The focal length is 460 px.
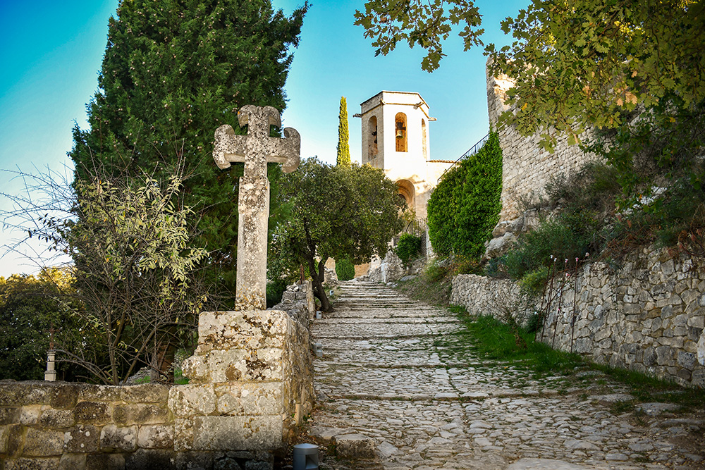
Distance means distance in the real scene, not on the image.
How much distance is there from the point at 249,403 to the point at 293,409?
2.34 feet

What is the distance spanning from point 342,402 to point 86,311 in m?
3.24

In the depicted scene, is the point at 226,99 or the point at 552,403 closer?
the point at 552,403

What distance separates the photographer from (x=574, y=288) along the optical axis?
810 centimetres

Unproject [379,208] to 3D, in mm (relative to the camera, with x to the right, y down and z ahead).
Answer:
(1003, -990, 17094)

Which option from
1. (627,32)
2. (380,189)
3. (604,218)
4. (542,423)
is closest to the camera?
(627,32)

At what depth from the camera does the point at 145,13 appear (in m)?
7.18

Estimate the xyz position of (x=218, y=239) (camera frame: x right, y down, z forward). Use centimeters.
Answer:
(-190, 7, 656)

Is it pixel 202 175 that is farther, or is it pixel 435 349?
pixel 435 349

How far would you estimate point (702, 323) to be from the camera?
212 inches

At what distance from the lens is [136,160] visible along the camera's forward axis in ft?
21.2

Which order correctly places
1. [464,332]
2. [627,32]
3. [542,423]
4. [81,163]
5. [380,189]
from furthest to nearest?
[380,189] > [464,332] > [81,163] > [542,423] > [627,32]

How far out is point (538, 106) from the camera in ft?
13.2

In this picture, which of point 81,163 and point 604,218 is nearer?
point 81,163

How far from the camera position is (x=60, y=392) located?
3.55m

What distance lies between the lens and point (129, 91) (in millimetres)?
6977

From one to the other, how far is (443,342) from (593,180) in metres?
5.68

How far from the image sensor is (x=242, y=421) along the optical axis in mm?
3633

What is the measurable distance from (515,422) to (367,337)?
21.3ft

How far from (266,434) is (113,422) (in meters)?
1.17

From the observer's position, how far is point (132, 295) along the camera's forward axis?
4723 millimetres

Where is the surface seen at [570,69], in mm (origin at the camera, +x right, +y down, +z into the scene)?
(1726, -1311, 3660)

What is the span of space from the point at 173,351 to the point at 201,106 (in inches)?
137
